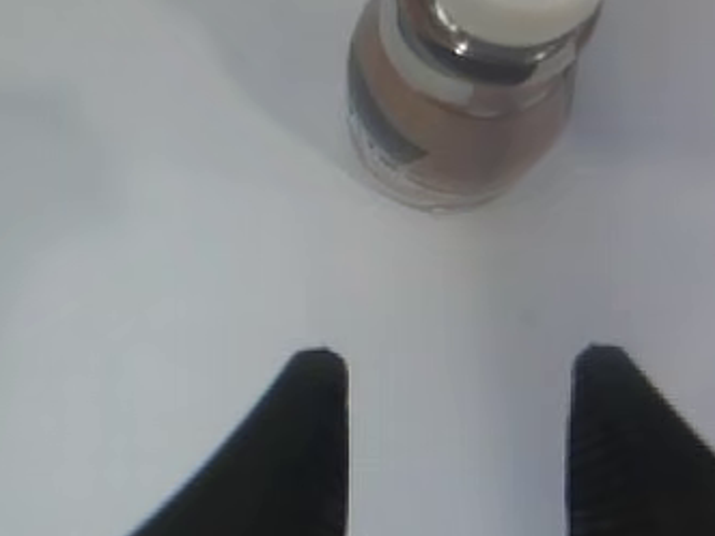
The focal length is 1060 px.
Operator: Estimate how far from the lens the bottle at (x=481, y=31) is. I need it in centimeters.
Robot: Somewhere near 17.4 cm.
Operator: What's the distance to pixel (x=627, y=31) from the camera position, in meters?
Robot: Depth: 0.330 m.
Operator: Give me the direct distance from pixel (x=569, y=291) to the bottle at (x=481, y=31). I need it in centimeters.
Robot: Roughly 16.4 cm in a straight line.
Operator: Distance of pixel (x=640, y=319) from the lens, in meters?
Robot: Looks like 0.324 m.
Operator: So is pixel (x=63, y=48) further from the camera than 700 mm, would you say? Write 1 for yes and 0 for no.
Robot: 0
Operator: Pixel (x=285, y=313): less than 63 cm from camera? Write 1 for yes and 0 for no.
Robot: 1
